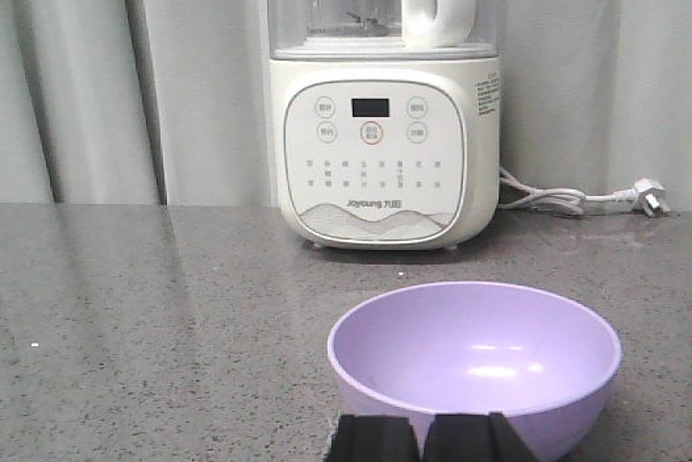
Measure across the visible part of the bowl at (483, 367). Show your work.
True size ≈ 12.4 cm
Edge pixels: (328, 346), (610, 385)
Size in the image = √((610 − 328)² + (385 − 346)²) = 285 px
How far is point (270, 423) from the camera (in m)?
0.343
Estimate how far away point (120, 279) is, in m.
0.542
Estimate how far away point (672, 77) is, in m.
0.663
